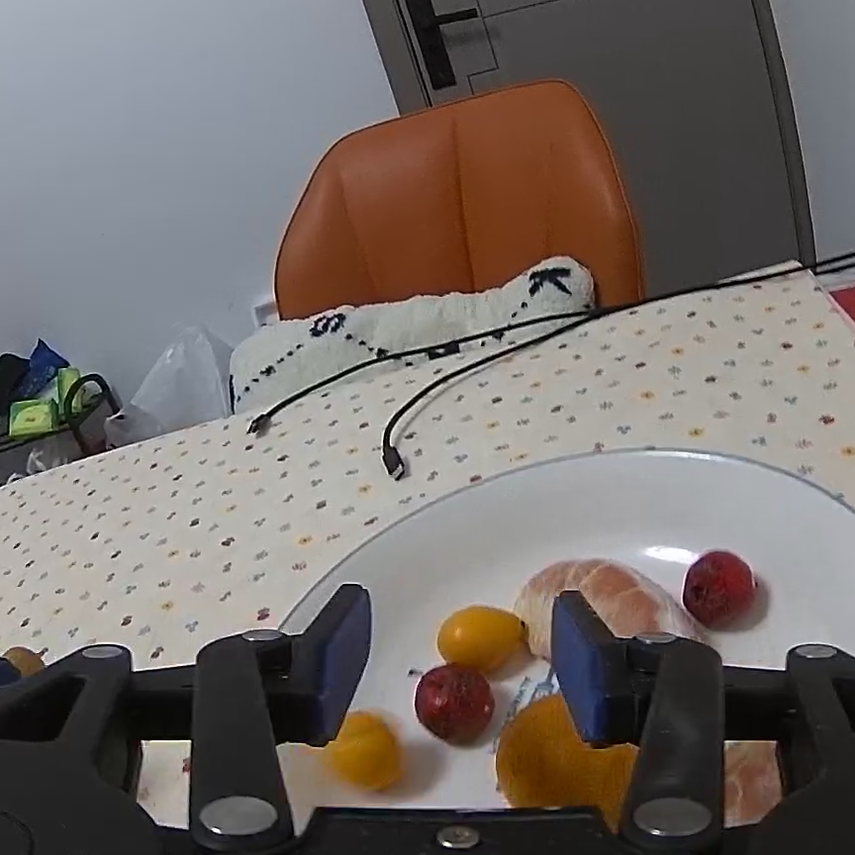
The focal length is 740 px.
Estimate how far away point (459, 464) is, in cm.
39.3
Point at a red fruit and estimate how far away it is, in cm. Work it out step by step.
Pixel: (449, 696)
Opposite edges: (415, 698), (493, 710)
Apparent size = √((493 - 415)² + (710 - 698)²) = 79 px
Real size ≈ 2.5 cm
Depth = focal length × real size / apparent size = 740 × 2.5 / 79 = 23.4 cm
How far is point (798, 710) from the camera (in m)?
0.07
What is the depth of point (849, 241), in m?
1.41
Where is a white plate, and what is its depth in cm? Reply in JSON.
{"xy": [653, 508], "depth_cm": 26.8}
